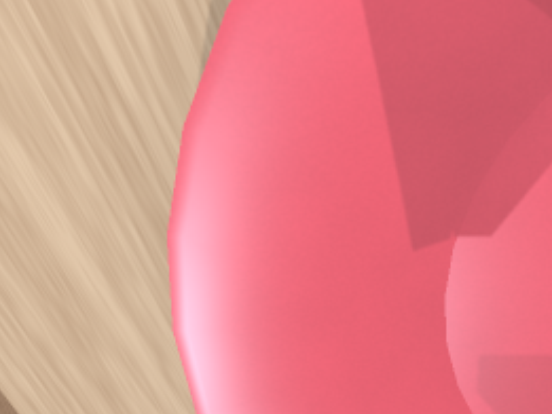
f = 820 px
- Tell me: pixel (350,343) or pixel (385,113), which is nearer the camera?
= pixel (385,113)
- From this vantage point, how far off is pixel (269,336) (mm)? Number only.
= 155
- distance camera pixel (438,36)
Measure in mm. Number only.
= 126
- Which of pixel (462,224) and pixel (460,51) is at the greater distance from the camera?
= pixel (462,224)
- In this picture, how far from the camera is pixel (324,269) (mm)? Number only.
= 149
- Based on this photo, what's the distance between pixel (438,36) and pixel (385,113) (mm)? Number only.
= 15
